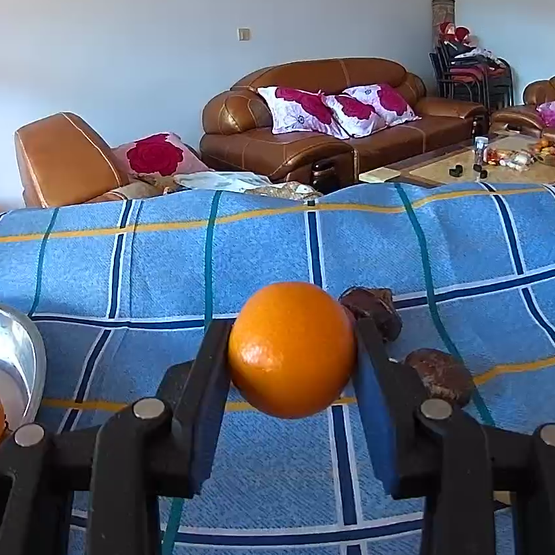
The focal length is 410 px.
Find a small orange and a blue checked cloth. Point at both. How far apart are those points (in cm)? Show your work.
Small orange: pixel (292, 351), depth ~ 9.7 cm
Blue checked cloth: pixel (292, 536), depth ~ 13.6 cm
Gap across the image ~ 10.1 cm
Depth gap = 13.6 - 9.7 = 3.9 cm
Distance = sqrt(gap across the image**2 + depth gap**2) = sqrt(10.1**2 + 3.9**2) = 10.8 cm
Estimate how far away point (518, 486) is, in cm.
6.0
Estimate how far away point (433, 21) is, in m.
3.861
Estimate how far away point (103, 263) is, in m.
0.304
